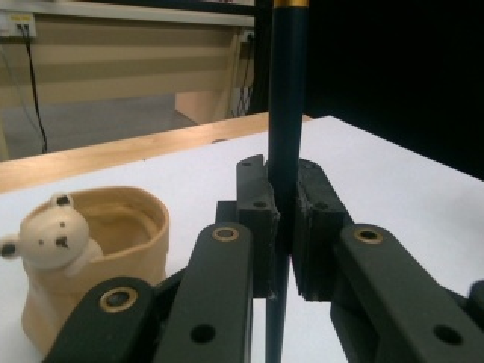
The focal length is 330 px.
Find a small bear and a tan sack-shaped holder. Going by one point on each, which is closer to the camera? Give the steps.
Small bear: at (53, 244), depth ≈ 13.7 cm
Tan sack-shaped holder: at (124, 214), depth ≈ 21.8 cm
Compare the depths: 13.7 < 21.8
Closer to the camera: small bear
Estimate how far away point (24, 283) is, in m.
0.23
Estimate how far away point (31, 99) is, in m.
1.33
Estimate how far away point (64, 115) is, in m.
2.11
